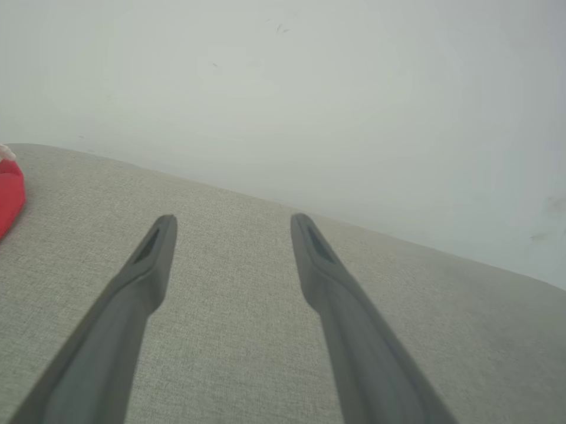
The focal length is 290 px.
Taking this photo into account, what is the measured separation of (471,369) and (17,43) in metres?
0.904

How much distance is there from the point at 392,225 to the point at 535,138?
1.106 ft

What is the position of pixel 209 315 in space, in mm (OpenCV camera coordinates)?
(-65, 92, 250)

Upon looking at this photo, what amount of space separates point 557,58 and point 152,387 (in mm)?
824

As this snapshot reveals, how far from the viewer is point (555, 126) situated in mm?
634

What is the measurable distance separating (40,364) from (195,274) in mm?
140

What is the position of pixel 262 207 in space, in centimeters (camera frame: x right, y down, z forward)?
(-3.3, -0.8, 45.5)

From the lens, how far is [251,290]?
29.1cm

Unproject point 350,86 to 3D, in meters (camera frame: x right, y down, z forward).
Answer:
(0.131, -0.247, 0.576)

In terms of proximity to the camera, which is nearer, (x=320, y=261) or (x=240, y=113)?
(x=320, y=261)

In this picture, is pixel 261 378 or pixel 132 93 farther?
pixel 132 93

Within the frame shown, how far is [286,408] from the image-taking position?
213 millimetres

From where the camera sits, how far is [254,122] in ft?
1.969

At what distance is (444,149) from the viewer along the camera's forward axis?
0.650 meters

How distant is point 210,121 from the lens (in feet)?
1.954

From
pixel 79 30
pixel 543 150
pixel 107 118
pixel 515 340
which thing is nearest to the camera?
pixel 515 340

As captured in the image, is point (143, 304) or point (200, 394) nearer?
point (143, 304)

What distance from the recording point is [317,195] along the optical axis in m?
0.695

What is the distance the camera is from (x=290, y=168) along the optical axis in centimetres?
65.7

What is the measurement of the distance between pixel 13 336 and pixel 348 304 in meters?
0.241

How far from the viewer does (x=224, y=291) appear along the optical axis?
0.911 feet

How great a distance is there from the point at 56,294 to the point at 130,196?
0.171 meters

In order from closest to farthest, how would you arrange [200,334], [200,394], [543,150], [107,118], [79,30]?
[200,394] → [200,334] → [79,30] → [107,118] → [543,150]
